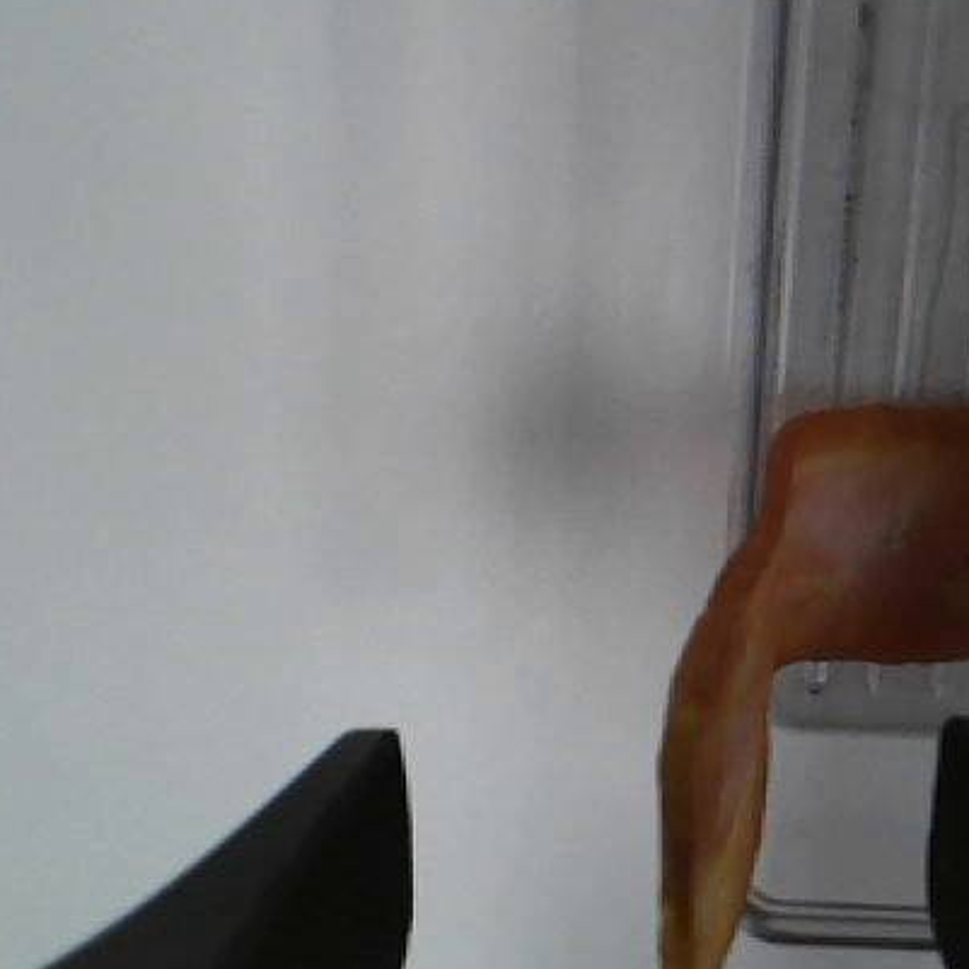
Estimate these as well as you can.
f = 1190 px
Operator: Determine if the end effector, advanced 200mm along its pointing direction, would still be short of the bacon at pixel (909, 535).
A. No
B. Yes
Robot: A. No
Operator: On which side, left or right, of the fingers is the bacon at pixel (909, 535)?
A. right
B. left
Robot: A. right
